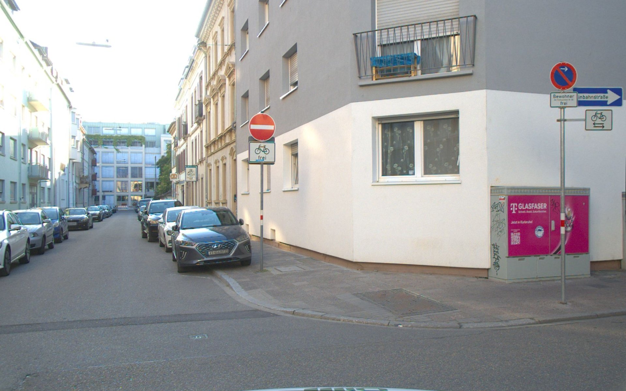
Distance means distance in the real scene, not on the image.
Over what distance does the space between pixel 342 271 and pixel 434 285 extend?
2360 mm

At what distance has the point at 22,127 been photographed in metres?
37.1

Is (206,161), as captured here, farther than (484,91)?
Yes

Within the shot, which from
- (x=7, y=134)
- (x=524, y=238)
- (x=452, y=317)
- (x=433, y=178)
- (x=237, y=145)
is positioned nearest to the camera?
(x=452, y=317)

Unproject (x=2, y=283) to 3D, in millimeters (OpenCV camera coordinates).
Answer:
(-6739, 1866, 11241)

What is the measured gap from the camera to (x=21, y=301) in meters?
9.01

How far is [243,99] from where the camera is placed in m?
22.4

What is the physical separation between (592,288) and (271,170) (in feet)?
35.1

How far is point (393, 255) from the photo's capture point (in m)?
10.6

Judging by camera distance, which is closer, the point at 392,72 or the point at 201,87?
the point at 392,72

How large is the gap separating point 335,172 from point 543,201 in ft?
14.8

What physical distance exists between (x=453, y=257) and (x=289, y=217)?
655 cm

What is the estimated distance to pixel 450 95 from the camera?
33.4 ft

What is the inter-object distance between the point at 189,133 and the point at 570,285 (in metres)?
37.7

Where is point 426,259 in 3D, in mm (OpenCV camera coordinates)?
(2132, 1256, 10380)

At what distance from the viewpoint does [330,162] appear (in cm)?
1237

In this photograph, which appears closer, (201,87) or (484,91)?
(484,91)

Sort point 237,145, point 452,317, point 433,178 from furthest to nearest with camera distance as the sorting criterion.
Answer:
point 237,145 > point 433,178 > point 452,317

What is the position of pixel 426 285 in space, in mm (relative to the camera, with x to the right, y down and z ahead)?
(1938, 1579, 9377)

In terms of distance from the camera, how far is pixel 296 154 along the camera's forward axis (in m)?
16.2

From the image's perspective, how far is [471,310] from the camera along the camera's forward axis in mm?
7596

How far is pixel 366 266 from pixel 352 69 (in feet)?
13.0

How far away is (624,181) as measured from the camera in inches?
434
